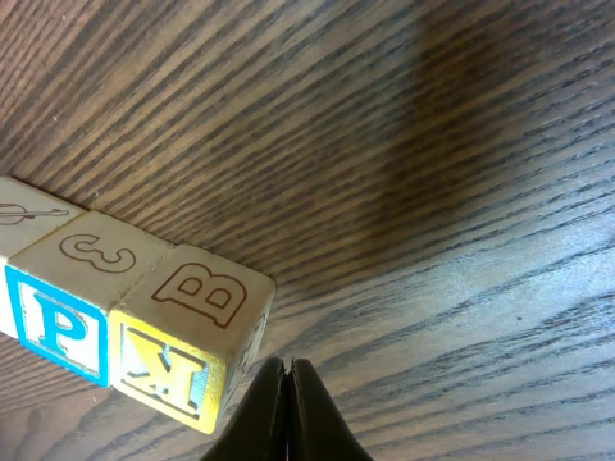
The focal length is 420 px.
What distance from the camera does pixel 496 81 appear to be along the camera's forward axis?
0.248 ft

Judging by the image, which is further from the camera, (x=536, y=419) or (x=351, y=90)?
(x=536, y=419)

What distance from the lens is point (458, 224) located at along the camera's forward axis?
0.090 meters

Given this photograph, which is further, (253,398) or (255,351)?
(255,351)

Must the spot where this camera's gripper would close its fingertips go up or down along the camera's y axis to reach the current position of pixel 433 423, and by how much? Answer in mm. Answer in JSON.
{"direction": "down", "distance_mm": 21}

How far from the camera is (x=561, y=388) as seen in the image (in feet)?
0.336

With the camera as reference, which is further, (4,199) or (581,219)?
(4,199)

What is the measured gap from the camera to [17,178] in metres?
0.123

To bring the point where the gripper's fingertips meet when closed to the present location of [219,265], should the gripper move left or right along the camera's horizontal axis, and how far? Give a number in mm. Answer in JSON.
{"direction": "left", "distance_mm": 18}

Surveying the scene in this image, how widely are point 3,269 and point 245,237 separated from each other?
5.9cm

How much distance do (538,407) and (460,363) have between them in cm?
2.2

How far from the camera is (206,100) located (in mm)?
93

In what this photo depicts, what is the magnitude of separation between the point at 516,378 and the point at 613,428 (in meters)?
0.025

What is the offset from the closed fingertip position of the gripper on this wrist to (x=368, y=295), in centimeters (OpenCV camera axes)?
(2.0, -1.8, 1.1)

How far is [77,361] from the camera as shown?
0.105 metres

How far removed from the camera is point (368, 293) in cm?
10.5

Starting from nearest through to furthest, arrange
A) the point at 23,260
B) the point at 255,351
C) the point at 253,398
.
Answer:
the point at 253,398
the point at 23,260
the point at 255,351

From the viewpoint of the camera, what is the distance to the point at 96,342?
0.321 ft

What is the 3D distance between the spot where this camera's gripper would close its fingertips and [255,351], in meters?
0.029

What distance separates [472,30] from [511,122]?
18 mm

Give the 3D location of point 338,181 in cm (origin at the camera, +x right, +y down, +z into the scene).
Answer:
(0.7, -1.1, 9.3)

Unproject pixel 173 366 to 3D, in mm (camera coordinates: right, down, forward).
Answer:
(-30, 31, 93)

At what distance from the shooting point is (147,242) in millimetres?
113

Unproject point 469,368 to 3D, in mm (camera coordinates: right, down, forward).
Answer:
(41, 35, 108)

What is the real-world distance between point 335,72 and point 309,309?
6.1cm

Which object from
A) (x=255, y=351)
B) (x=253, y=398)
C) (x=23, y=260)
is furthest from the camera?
(x=255, y=351)

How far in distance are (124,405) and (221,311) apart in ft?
0.339
